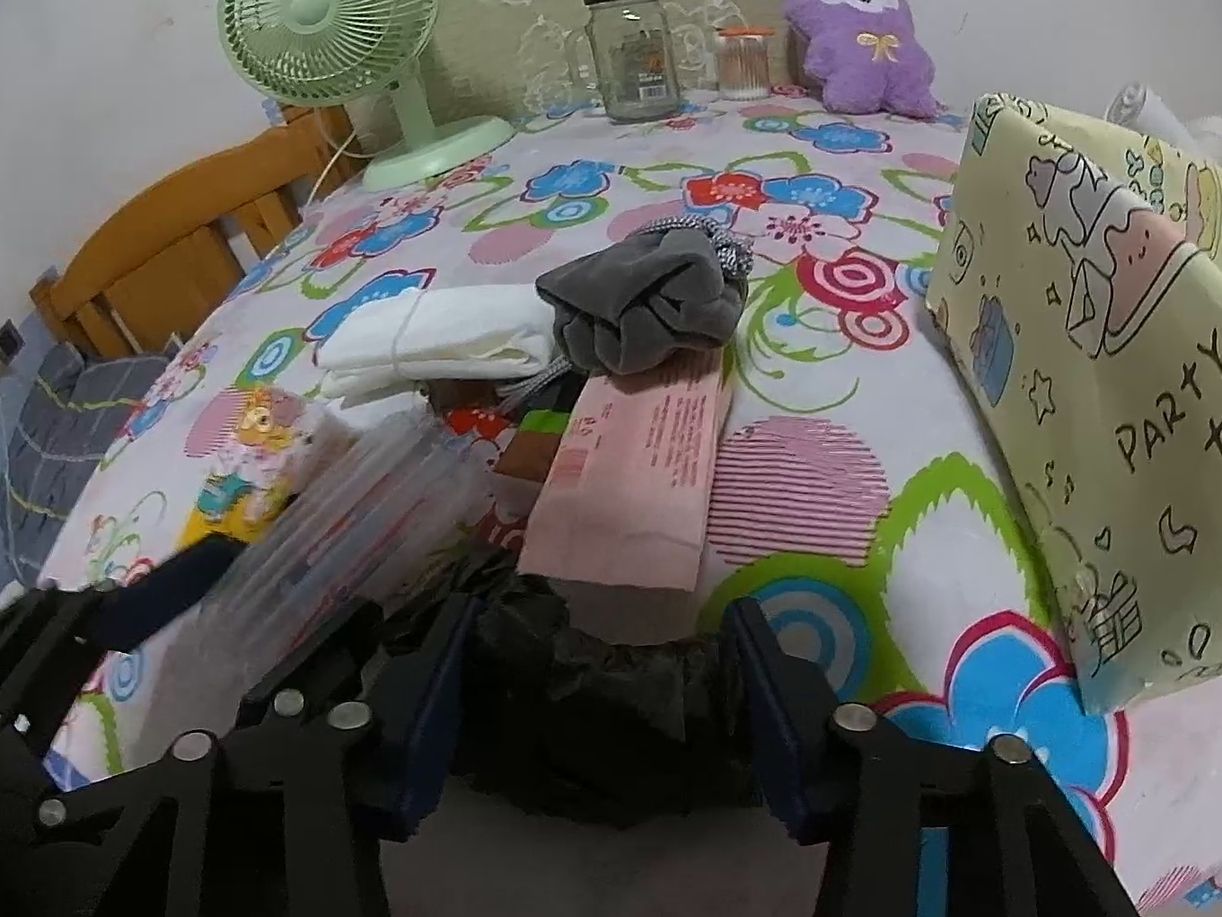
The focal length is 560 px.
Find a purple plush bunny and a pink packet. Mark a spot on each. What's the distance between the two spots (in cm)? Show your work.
Purple plush bunny: pixel (868, 58), depth ≈ 36.5 cm
Pink packet: pixel (619, 513), depth ≈ 12.4 cm
Offset across the image ≈ 46.4 cm
Depth offset = 36.5 - 12.4 = 24.1 cm
Straight-line distance = √(offset across the image² + depth offset²) = √(46.4² + 24.1²) = 52.3 cm
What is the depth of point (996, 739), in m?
0.063
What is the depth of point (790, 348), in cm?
19.9
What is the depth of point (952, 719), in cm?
10.4
